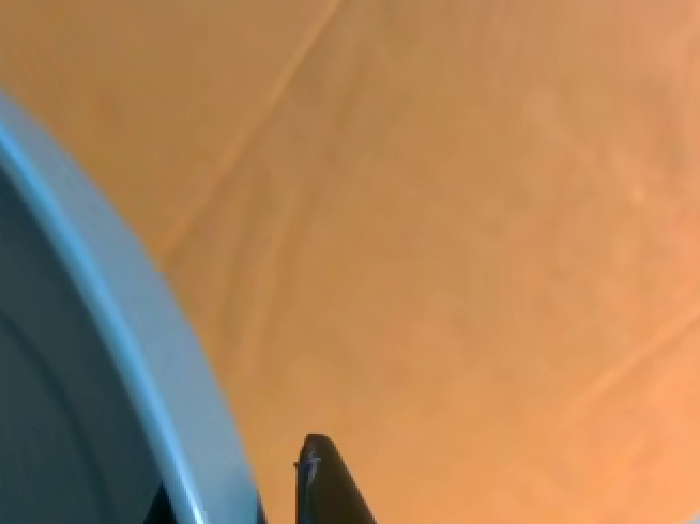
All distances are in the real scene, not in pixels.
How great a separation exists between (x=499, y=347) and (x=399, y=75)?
0.622 ft

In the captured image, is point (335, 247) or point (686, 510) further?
point (686, 510)

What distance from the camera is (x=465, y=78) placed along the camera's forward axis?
0.396m

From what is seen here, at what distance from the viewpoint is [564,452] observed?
50.2cm

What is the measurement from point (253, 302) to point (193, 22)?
18.6 centimetres

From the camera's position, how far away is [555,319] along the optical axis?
0.458 m

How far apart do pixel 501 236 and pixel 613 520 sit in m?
0.239

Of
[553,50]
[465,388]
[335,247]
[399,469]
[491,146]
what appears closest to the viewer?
[553,50]

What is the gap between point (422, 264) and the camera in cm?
44.8

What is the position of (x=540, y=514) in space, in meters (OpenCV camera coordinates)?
(0.136, 0.183, 0.529)

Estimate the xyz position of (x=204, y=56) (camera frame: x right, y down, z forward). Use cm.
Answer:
(-8.6, -12.1, 40.0)

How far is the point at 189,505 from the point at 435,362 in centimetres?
42.4

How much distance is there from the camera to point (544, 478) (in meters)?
0.514

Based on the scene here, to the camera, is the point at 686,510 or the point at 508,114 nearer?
the point at 508,114

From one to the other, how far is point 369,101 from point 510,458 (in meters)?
0.273

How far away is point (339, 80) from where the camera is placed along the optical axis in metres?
0.401

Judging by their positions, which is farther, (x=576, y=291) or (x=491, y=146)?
(x=576, y=291)

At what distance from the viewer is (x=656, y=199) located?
418 millimetres

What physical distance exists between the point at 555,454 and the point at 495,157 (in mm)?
221

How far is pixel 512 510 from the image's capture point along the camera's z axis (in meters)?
0.529

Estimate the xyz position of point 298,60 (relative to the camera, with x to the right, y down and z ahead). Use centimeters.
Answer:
(-3.0, -11.6, 39.8)

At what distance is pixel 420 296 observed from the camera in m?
0.458

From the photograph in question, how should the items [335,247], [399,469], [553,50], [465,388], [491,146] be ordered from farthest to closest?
[399,469] > [465,388] > [335,247] > [491,146] > [553,50]
